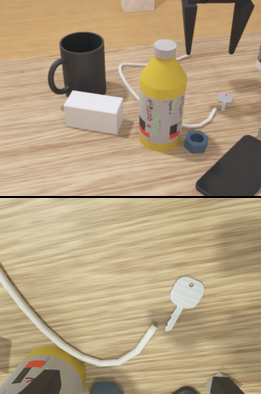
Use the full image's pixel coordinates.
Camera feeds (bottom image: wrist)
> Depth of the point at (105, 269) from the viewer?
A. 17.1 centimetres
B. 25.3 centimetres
A.
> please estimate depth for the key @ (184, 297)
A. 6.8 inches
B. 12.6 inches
A.
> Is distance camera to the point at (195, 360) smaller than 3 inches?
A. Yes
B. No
B.
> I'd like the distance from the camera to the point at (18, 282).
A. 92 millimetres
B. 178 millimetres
B.
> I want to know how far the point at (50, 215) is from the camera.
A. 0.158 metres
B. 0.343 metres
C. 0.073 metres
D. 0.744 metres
A.
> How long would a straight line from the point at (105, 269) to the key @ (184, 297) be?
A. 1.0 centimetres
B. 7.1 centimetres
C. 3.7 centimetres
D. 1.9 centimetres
B.
